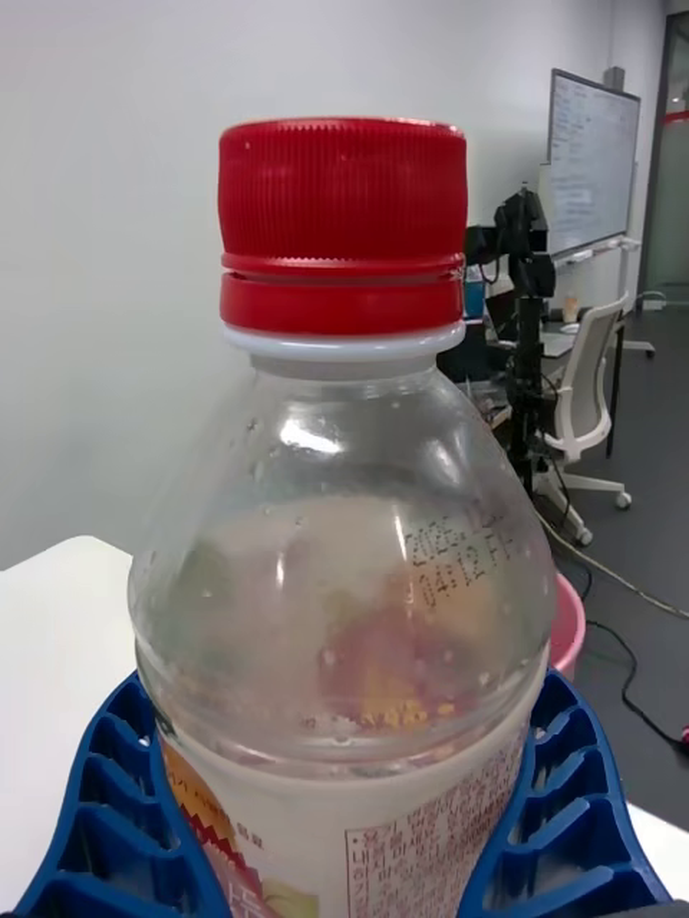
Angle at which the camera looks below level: 23 deg
